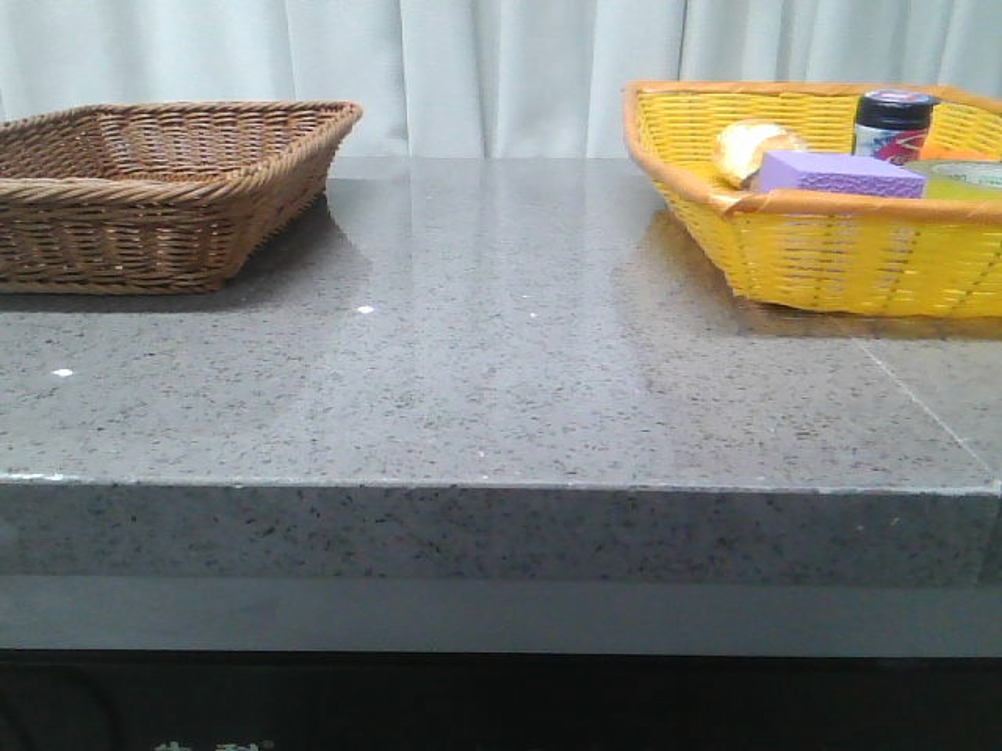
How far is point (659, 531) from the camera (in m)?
0.26
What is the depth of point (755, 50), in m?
0.81
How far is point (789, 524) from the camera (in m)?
0.25
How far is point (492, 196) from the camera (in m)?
0.87
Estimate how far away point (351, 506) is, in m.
0.25
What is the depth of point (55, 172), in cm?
58.3
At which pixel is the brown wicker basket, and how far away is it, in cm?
(273, 158), 66.9 cm
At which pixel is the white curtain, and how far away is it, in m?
(426, 79), 0.798 m
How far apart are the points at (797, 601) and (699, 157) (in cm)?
47.1
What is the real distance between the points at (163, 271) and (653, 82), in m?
0.57
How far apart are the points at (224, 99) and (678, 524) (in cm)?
76.4
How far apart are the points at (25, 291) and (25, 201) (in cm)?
7.1
